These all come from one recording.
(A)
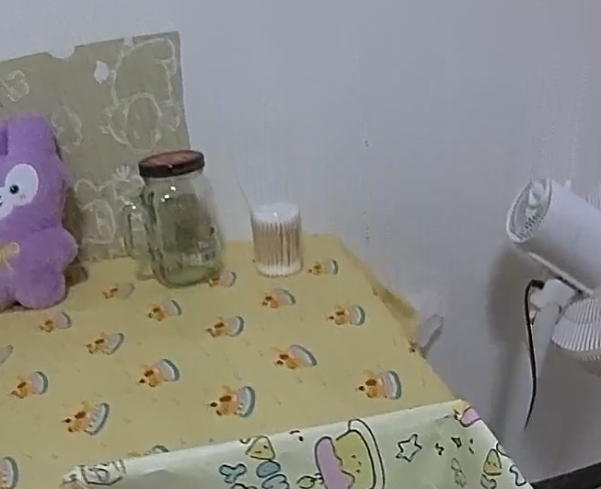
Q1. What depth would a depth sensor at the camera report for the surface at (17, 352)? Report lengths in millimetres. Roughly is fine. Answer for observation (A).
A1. 499 millimetres or so.

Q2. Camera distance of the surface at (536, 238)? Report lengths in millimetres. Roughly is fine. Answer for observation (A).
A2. Around 645 millimetres.

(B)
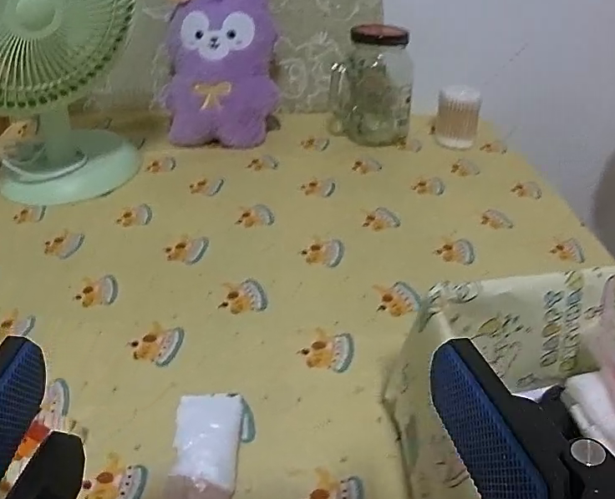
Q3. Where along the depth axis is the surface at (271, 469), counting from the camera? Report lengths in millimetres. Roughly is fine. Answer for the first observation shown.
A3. It's 239 millimetres away.

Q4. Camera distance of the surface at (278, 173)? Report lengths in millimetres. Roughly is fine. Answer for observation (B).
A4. Close to 555 millimetres.

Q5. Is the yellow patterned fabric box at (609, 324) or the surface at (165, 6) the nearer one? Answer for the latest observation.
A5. It looks like the yellow patterned fabric box at (609, 324) is nearer.

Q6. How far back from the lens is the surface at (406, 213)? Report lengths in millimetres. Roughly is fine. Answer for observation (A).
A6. Depth: 783 millimetres.

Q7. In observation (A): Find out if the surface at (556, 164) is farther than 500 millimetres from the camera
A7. yes

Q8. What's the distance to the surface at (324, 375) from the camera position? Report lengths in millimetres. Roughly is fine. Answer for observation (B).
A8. About 326 millimetres.

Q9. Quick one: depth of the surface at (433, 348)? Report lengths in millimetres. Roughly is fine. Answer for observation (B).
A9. It's 222 millimetres away.

